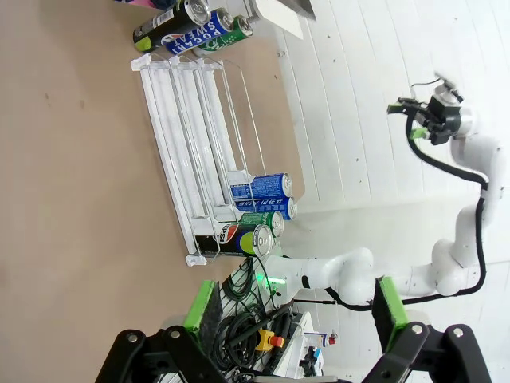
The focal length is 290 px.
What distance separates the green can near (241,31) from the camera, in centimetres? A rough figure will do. 50 cm
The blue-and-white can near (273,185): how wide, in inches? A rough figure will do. 2 in
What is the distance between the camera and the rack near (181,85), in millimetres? 521 mm
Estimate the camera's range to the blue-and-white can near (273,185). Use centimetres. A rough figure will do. 58 cm
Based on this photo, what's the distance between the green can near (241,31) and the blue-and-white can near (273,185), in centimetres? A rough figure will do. 32 cm
